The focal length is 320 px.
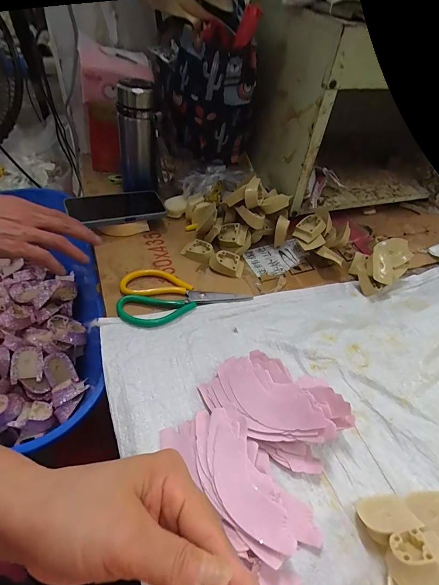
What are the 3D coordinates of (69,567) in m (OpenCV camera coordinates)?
(-0.068, 0.125, 0.144)

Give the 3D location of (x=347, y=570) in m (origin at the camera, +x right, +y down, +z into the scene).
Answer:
(0.115, 0.251, 0.285)

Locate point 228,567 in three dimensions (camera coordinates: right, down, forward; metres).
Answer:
(0.005, 0.138, 0.159)

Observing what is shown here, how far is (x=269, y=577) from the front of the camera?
0.893 feet

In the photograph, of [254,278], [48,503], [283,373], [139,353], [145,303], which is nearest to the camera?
[48,503]

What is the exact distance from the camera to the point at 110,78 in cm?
56.4

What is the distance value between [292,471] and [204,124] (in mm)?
544

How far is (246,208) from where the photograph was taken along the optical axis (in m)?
0.529

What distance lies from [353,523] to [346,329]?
230 mm

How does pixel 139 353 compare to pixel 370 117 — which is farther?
pixel 370 117

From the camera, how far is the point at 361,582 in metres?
0.281

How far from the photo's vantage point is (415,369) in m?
0.418

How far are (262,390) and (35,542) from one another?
25.0 cm

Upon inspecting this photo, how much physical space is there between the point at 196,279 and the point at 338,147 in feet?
1.688

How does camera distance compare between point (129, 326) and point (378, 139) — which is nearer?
point (129, 326)

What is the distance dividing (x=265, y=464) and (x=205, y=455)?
64 mm

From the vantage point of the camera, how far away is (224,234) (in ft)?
1.825

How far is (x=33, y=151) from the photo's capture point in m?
1.323

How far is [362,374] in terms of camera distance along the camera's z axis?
416 millimetres

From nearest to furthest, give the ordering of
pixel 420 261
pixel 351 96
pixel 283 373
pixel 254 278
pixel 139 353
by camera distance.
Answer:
pixel 283 373 < pixel 139 353 < pixel 254 278 < pixel 420 261 < pixel 351 96

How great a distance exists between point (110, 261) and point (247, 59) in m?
0.371

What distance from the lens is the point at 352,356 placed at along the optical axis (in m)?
0.429

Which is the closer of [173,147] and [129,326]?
[129,326]
